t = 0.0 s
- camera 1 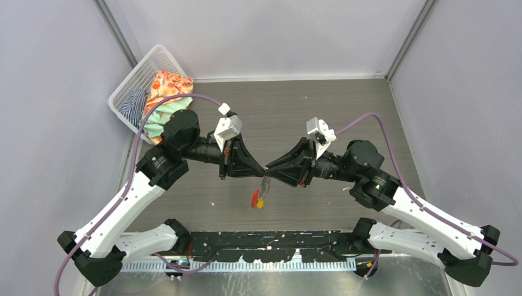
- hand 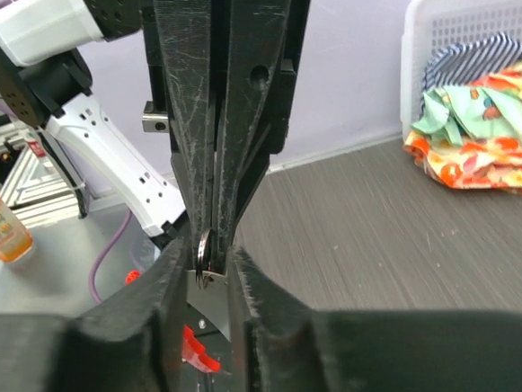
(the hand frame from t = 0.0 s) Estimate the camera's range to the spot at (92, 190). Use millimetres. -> 817 mm
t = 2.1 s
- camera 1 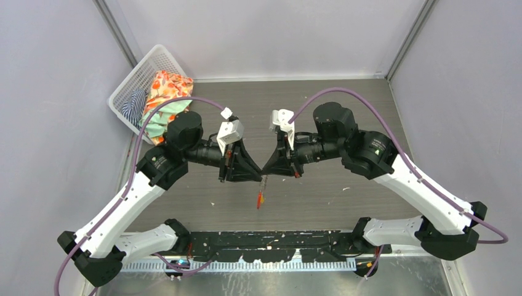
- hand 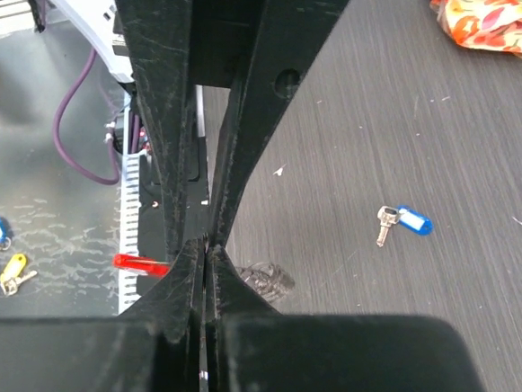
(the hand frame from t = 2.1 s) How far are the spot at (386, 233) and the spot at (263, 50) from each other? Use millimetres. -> 426 mm
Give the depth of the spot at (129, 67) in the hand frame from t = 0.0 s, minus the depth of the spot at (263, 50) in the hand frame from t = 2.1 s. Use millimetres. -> 560 mm
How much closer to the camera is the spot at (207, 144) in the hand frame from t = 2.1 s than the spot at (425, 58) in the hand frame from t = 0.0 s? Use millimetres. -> 134 mm
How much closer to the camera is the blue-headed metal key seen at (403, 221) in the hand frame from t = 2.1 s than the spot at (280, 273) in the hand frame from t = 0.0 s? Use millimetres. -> 89 mm
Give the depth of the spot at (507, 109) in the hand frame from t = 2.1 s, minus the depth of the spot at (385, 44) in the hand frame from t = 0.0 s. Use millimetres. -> -193 mm
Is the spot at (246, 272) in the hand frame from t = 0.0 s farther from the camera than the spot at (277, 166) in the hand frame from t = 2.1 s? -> nope
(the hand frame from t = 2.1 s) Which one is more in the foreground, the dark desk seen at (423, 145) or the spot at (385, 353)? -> the spot at (385, 353)
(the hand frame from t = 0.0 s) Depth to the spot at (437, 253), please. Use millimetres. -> 568 mm
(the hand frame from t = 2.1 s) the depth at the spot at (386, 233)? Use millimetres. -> 500 mm
